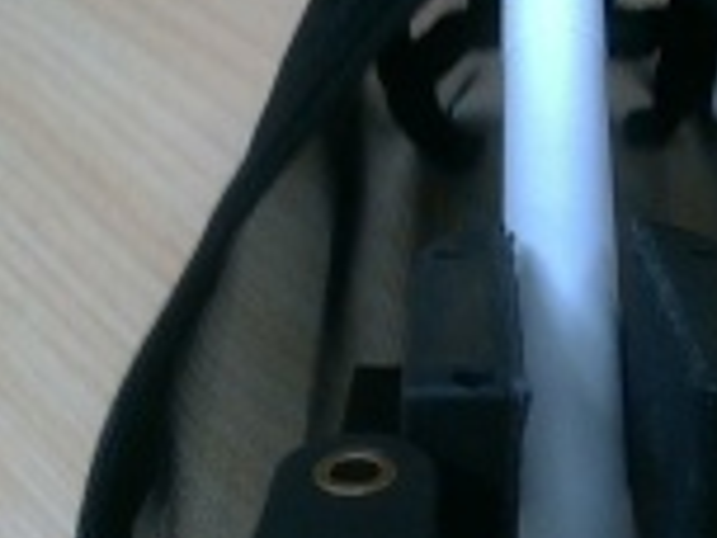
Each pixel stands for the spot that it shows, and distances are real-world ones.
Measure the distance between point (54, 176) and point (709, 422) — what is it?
0.186 m

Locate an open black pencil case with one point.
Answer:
[247,290]

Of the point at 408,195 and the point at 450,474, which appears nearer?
the point at 450,474

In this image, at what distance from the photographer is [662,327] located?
0.082 meters

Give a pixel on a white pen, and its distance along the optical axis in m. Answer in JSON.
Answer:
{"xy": [563, 247], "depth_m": 0.095}

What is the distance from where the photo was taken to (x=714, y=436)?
0.071 metres

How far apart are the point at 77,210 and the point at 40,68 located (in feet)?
0.143

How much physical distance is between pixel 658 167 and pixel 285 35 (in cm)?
9.1

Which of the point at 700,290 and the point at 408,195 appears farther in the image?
the point at 408,195

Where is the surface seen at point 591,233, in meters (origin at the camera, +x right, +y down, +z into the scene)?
(0.022, -0.003, 0.096)

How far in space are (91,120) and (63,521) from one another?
0.301ft

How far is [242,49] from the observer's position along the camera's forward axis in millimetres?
239

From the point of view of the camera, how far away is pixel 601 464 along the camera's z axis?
88 mm

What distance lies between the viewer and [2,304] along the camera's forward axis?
21.5 cm

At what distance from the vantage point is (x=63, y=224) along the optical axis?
22.3 centimetres

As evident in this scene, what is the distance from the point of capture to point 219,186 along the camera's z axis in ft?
0.725

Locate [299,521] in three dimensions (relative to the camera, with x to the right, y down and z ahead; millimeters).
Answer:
(-4, 16, 67)

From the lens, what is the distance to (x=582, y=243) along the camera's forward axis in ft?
0.312
